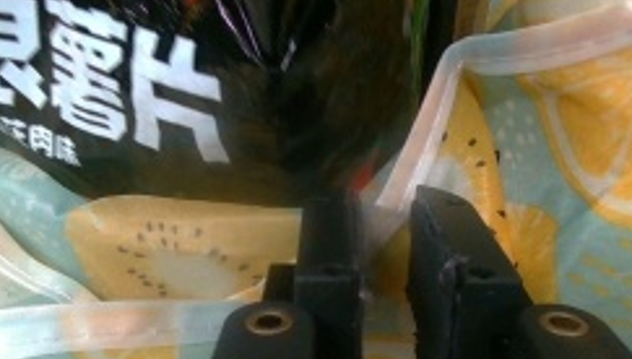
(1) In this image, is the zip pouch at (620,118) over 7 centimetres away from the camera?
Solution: Yes
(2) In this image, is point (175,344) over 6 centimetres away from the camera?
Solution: Yes
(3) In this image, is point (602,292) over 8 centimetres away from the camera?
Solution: Yes
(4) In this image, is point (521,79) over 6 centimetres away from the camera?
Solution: Yes
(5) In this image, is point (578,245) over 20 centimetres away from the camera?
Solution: No
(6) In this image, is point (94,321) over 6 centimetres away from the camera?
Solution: Yes
